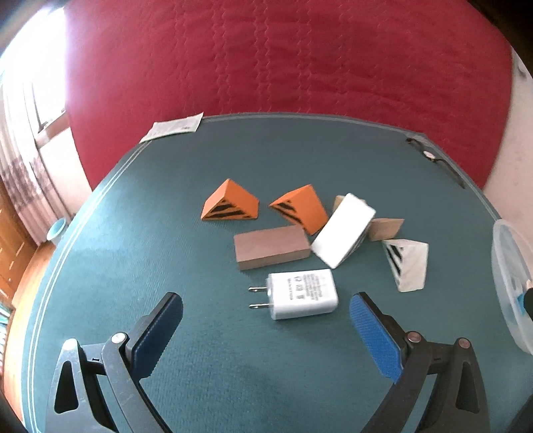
I'd like the real length of the white block, please. I need it in cm. Number only.
6.1

Out of the white USB wall charger and the green mat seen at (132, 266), which is closer in?
white USB wall charger

What's the camera depth reading for the white striped wedge? I need it in cm. Number only.
14.1

what depth is the white block at
I need it in cm. Number only.
16.0

